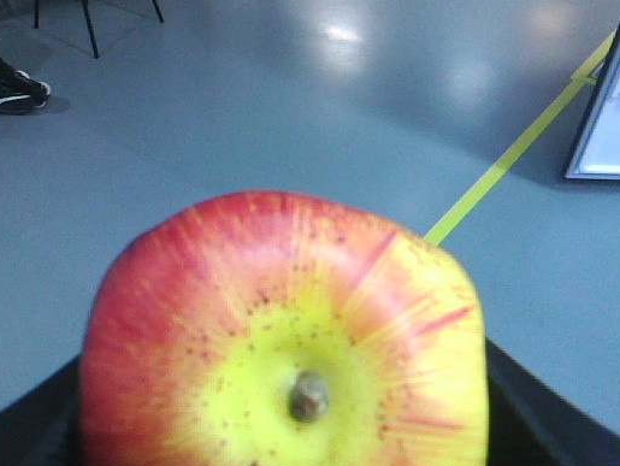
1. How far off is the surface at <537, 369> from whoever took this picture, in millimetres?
around 1523 mm
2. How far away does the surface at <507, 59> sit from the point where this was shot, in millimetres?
around 2799 mm
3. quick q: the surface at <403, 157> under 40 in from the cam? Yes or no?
no
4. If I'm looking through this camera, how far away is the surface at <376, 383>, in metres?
around 0.086 m
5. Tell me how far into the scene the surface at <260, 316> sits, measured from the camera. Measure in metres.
around 0.089 m
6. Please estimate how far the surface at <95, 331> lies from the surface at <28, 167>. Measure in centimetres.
around 228.9 cm
